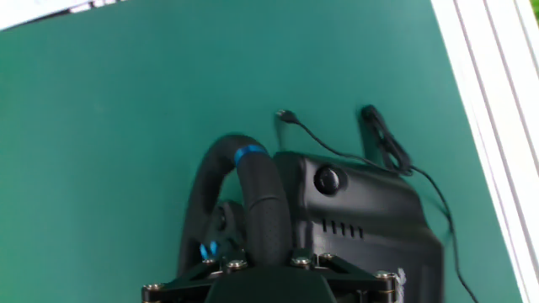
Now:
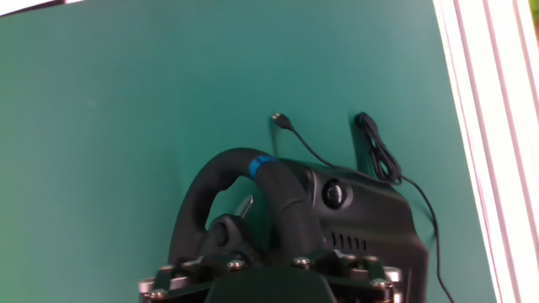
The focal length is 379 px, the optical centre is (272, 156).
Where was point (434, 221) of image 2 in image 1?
[447, 215]
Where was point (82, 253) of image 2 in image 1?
[86, 256]
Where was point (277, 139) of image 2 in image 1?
[283, 133]
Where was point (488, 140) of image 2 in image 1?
[499, 130]
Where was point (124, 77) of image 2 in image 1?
[128, 76]
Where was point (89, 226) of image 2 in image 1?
[93, 228]
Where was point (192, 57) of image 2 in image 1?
[196, 55]
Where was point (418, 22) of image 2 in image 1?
[422, 13]
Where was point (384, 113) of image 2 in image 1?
[391, 105]
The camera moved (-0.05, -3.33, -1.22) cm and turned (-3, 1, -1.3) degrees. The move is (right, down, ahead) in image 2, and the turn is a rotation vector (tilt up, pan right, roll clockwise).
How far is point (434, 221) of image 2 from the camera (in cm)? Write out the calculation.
Match in image 1: (447, 215)
Lens distortion: small
With the camera's turn undone = (447, 215) rotated by (3, -1, 1.3) degrees = (437, 198)
Shift in y = 198 - 221 = -23 px
Pixels from centre = 198 - 156 = 42 px
Depth = (focal length * move down - pixels from centre * move ahead) / shift = (379 * (-3.33) - 42 * (-1.22)) / (-23) = (-1262.07 - (-51.24)) / (-23) = -1210.83 / (-23) = 52.6 cm
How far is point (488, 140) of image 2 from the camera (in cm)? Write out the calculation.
Match in image 1: (499, 130)
Lens distortion: small
With the camera's turn undone = (499, 130) rotated by (3, -1, 1.3) degrees = (492, 115)
Shift in y = 115 - 140 = -25 px
Pixels from centre = 115 - 156 = -41 px
Depth = (focal length * move down - pixels from centre * move ahead) / shift = (379 * (-3.33) - (-41) * (-1.22)) / (-25) = (-1262.07 - 50.02) / (-25) = -1312.09 / (-25) = 52.5 cm
